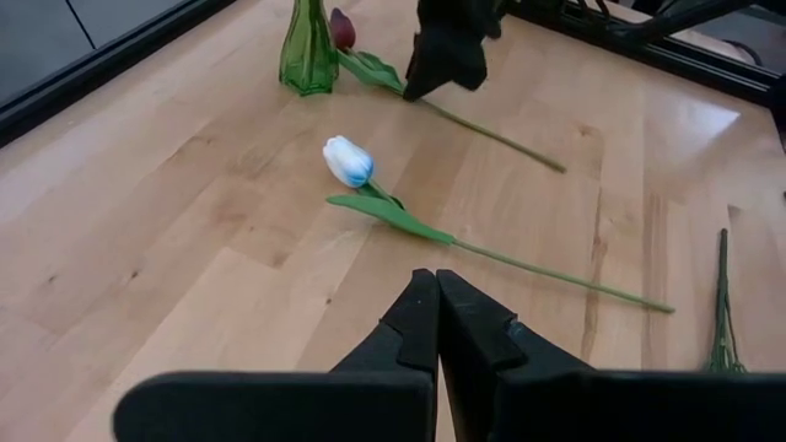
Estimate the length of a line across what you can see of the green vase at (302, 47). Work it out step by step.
Actual size ≈ 5.2 cm
Edges: (283, 47), (334, 47)
Size in pixels = 334 - 283 = 51 px
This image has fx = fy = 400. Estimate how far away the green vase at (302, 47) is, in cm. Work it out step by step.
Depth = focal length · actual size / size in pixels = 400 · 5.2 / 51 = 40.8 cm
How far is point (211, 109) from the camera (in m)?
0.387
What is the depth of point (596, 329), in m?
0.315
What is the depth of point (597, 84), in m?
0.529
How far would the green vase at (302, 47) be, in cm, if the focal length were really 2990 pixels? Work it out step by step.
Depth = focal length · actual size / size in pixels = 2990 · 5.2 / 51 = 304.9 cm
